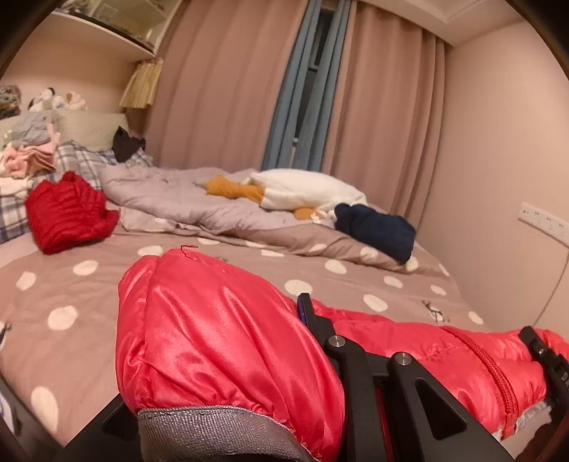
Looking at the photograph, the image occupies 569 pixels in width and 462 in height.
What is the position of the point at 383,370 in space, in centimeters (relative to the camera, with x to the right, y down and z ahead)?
(3.7, 4.7, 6.6)

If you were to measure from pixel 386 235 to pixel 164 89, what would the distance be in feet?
5.74

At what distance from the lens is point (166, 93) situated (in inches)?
46.51

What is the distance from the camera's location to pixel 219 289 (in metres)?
0.08

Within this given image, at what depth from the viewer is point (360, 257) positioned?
2.246 ft

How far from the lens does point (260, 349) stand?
6.8 cm

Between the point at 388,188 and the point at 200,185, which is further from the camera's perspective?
the point at 388,188

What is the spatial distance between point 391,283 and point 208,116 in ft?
4.86

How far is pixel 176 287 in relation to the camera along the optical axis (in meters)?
0.08

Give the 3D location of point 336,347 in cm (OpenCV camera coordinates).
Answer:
(2.0, 3.8, 7.4)

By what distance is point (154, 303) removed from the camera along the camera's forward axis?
0.241 feet

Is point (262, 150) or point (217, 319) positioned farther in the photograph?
point (262, 150)

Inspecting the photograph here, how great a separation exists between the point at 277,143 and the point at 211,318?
1422mm

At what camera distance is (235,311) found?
0.08 meters

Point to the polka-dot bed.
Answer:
(71,284)

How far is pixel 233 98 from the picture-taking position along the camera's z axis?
123.5 cm

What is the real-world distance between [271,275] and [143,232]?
41.3cm

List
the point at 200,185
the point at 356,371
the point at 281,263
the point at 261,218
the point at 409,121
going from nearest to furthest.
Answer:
the point at 356,371, the point at 281,263, the point at 261,218, the point at 200,185, the point at 409,121
